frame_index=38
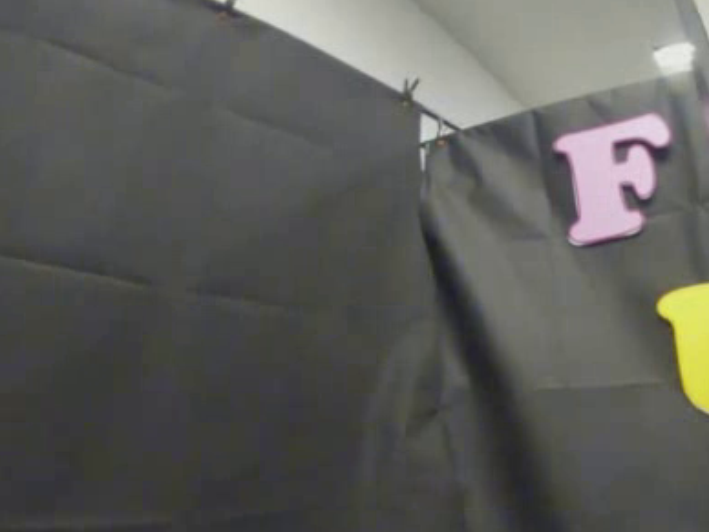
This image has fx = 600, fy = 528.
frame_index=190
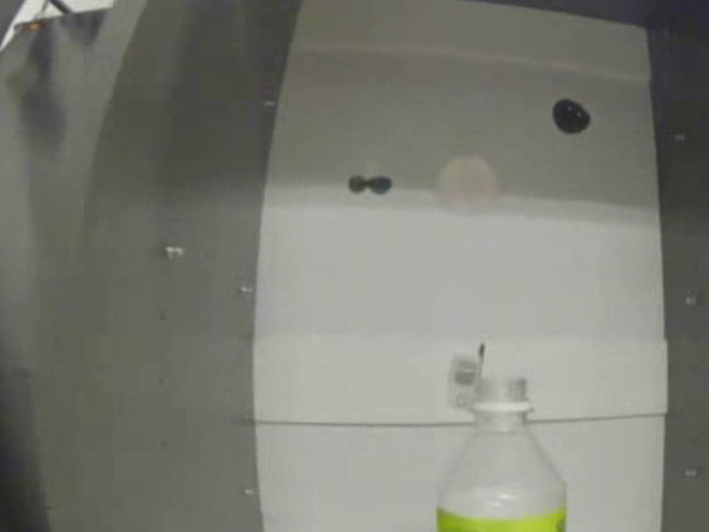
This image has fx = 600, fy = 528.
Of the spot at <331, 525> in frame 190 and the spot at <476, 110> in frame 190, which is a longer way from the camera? the spot at <476, 110> in frame 190
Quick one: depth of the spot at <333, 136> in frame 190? 0.517 metres
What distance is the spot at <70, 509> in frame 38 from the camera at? 0.650 metres
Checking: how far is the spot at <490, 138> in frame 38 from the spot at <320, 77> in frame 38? 0.502 metres
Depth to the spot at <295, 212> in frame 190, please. 0.502 metres
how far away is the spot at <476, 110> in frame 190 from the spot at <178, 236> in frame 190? 0.345 metres
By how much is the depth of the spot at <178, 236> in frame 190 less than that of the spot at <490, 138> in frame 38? 1.242 metres
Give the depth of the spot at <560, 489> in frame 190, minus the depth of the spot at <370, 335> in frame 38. -0.960 metres
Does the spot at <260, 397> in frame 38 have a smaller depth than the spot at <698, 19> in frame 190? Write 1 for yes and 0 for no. 0
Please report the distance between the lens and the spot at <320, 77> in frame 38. 1.347 metres
